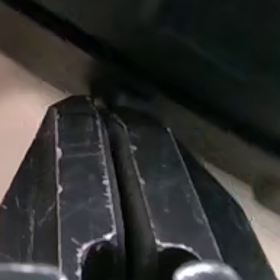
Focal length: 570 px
the spot at (168, 121) camera range	4 inches
the spot at (140, 83) observed depth	3 inches
range to the spot at (15, 77)	5 inches
the spot at (100, 179) distance from lens	3 inches
